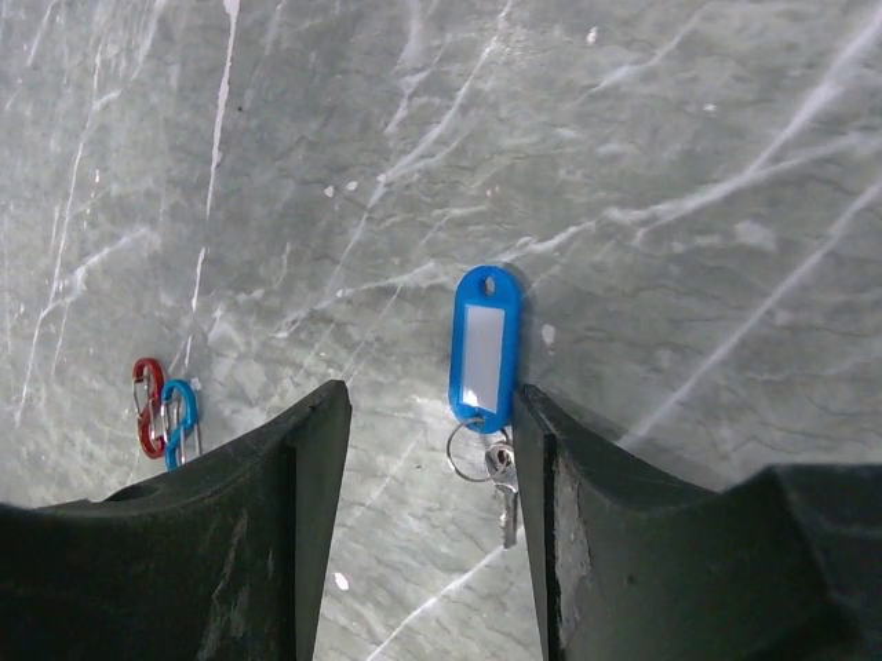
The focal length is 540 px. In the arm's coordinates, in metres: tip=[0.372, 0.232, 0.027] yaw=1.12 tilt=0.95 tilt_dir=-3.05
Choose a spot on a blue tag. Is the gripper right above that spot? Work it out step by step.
Blue tag: pixel (488, 292)
Going straight down, the gripper lands at: (461, 381)
Offset right in the image ≈ 0.007 m
Offset up in the image ≈ 0.026 m
Image right, in the arm's axes = (cos(yaw), sin(yaw)) = (cos(1.12), sin(1.12)) = (0.436, 0.900)
Image up, in the arm's axes = (-sin(yaw), cos(yaw)) = (-0.900, 0.436)
Move = offset right * image right + offset up * image up = 0.007 * (0.436, 0.900) + 0.026 * (-0.900, 0.436) = (-0.020, 0.018) m
Goal = tip + move = (0.372, 0.232) + (-0.020, 0.018) = (0.352, 0.250) m
Distance to move = sqrt((-0.020)^2 + 0.018^2) = 0.027 m
Lined up (within 0.02 m)? 0.027 >= 0.02, so no
